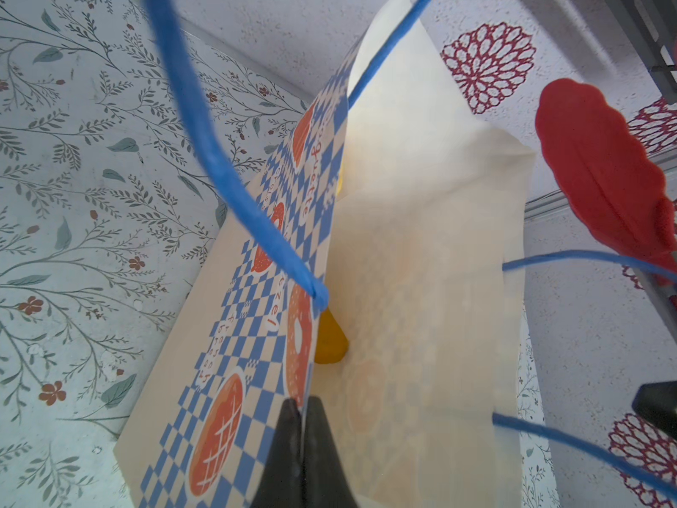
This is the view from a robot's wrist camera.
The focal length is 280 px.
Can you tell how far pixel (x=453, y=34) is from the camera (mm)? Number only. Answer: 462
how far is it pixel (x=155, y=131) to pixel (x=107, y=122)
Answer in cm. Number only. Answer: 5
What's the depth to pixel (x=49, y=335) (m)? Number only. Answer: 0.23
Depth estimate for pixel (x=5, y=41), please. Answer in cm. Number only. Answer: 26
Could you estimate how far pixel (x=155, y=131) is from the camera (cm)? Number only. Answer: 33
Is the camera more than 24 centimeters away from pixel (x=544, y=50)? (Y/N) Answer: Y.
